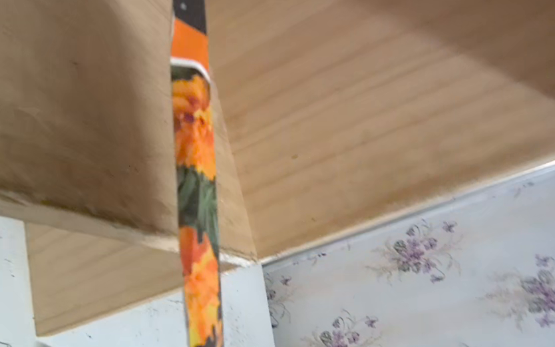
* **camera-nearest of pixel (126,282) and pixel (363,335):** pixel (126,282)
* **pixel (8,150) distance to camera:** 13cm
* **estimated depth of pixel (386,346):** 86cm
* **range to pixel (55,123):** 15cm
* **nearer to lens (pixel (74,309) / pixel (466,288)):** pixel (74,309)
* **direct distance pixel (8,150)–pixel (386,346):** 85cm
